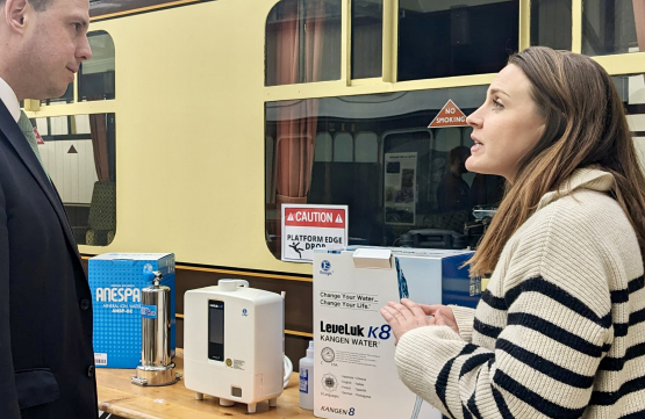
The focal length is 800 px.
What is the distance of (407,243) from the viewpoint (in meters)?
2.92

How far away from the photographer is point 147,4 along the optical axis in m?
3.73

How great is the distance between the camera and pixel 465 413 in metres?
1.46

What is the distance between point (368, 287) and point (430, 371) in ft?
2.76

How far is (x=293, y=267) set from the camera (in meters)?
3.23

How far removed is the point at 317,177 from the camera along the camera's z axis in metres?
3.16

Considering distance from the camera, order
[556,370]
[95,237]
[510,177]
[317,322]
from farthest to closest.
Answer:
[95,237] → [317,322] → [510,177] → [556,370]

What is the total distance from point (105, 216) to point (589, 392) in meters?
3.04

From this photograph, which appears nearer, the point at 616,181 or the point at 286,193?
the point at 616,181

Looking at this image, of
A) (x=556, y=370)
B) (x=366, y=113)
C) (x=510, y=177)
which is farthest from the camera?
(x=366, y=113)

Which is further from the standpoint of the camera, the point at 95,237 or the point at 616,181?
the point at 95,237

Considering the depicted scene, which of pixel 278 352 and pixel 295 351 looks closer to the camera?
pixel 278 352

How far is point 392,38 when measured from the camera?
9.64 ft

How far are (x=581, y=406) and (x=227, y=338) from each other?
1452 millimetres

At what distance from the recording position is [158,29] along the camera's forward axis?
3.70 metres

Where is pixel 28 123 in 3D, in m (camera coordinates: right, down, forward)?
(-0.64, -0.19, 1.71)

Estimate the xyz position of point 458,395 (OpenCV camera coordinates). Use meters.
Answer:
(0.25, 0.35, 1.50)

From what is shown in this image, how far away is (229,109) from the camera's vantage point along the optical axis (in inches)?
136

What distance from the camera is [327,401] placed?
249cm

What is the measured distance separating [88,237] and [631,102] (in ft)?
8.66

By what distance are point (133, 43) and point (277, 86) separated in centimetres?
93

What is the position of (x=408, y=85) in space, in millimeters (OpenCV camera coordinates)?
(304, -441, 2892)

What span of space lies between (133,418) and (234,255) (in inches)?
41.4
